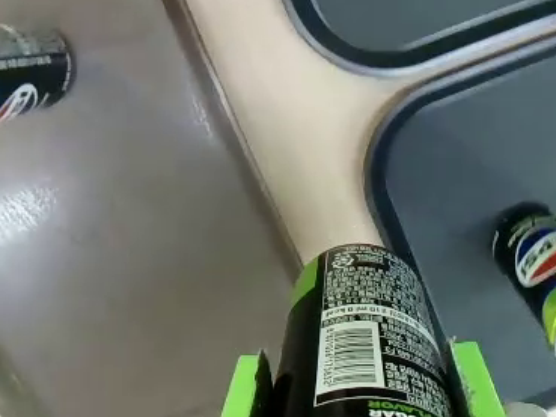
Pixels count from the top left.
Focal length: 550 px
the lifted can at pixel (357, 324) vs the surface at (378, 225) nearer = the lifted can at pixel (357, 324)
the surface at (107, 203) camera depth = 34.1 cm
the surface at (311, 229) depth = 33.7 cm
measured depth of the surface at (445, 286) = 34.3 cm
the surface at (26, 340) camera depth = 38.7 cm
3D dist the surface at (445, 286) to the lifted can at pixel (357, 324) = 21.1 cm
